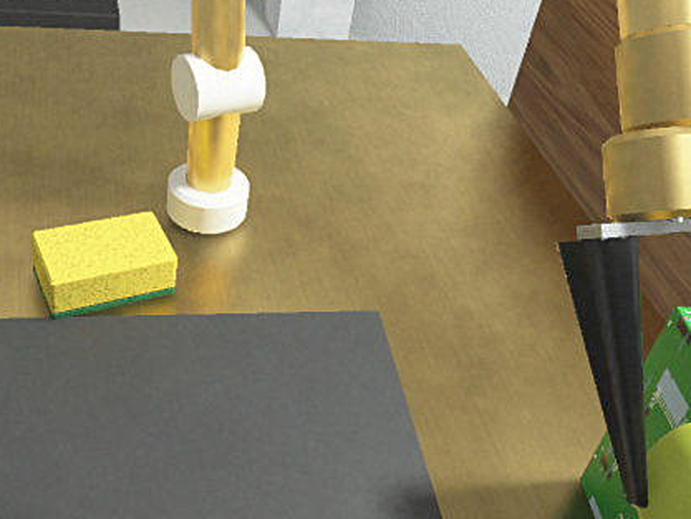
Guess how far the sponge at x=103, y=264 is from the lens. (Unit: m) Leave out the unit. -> 0.632
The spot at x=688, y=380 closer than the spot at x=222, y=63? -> yes
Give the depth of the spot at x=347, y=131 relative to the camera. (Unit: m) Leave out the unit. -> 0.898
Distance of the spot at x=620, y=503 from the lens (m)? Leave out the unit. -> 0.551
